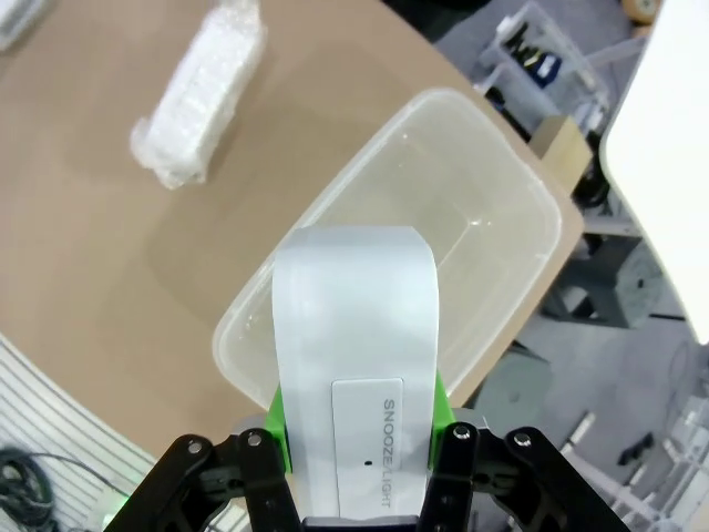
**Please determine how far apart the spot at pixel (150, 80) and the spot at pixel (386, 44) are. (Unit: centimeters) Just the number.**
26.8

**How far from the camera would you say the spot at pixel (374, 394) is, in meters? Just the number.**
0.117

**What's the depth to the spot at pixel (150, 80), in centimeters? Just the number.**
36.2

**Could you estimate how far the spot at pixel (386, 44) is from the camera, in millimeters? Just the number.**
416

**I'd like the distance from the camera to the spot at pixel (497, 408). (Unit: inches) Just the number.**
43.9

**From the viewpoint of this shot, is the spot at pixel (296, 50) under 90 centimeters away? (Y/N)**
Y

